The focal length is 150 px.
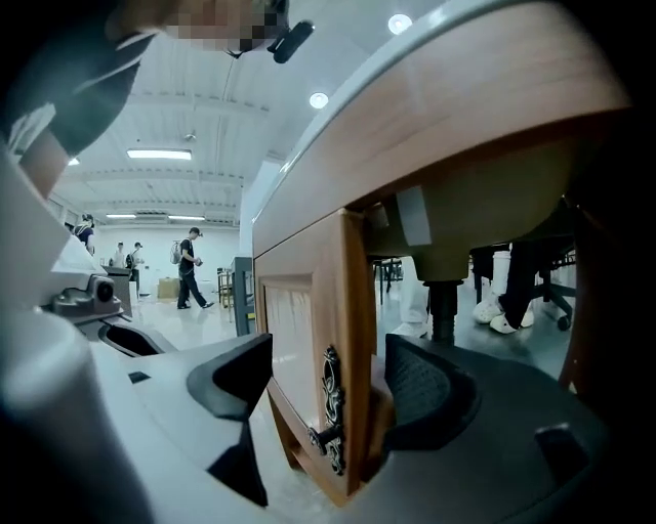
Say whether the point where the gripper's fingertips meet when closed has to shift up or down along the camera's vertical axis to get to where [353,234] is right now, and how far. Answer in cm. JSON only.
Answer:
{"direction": "up", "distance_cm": 6.6}

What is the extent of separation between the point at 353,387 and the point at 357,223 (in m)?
0.096

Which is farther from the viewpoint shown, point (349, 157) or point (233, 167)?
point (233, 167)

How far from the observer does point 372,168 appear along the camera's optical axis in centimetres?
6.8

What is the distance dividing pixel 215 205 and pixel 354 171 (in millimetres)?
5277

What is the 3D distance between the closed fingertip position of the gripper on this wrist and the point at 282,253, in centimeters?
9.2

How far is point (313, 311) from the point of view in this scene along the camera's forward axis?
10.2cm

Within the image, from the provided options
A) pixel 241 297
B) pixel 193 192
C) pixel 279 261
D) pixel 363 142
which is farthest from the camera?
pixel 193 192

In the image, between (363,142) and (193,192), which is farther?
(193,192)

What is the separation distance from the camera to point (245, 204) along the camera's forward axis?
9.129 feet

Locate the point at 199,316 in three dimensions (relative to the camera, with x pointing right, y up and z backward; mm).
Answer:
(-2023, -950, -1982)

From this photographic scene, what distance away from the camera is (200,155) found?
1.998 metres

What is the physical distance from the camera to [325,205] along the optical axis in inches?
3.98

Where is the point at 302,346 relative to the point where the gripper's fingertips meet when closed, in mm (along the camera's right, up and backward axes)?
(-14, -28, -22)

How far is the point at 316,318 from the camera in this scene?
10.3 centimetres

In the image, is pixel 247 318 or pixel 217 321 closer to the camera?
pixel 247 318

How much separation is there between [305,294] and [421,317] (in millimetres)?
585

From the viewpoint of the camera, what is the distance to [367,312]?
86 mm

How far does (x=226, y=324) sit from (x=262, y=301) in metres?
2.005

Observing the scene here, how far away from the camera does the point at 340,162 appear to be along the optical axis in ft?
0.284

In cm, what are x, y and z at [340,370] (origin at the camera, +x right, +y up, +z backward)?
(0.9, -6.9, -8.1)

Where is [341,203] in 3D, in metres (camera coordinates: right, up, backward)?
(0.009, 0.032, -0.086)

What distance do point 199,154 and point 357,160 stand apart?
11.355ft

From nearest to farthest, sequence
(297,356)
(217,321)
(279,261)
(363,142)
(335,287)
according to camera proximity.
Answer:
(363,142) → (335,287) → (297,356) → (279,261) → (217,321)

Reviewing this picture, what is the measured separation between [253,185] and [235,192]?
0.985 m

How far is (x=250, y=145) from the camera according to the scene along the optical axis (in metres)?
2.044

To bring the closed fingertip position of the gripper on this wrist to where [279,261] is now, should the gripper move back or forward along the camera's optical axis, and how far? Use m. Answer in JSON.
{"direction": "forward", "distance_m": 0.069}
